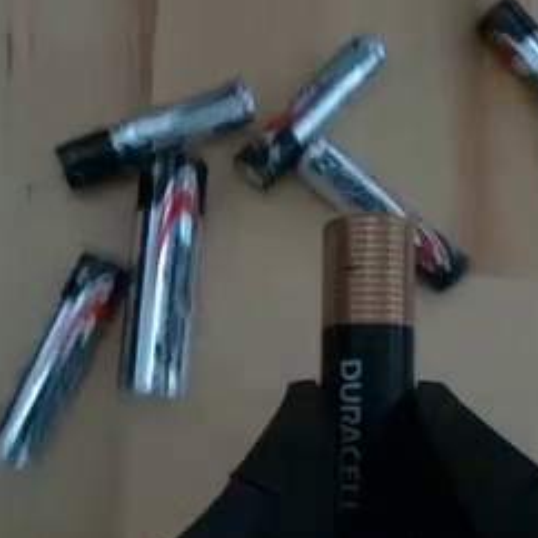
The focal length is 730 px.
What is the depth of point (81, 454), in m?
0.14
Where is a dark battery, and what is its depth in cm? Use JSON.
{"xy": [510, 32], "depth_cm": 17.4}
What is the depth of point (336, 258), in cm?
10.7
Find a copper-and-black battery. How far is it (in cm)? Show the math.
Position in the image: (365, 365)
Edge pixels: (321, 383), (412, 385)
Size in the image = sqrt((412 - 321)^2 + (385 - 383)^2) = 91 px
Actual size: about 1.3 cm
Depth = focal length * actual size / size in the image = 730 * 1.3 / 91 = 10.4 cm
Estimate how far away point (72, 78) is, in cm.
16.1
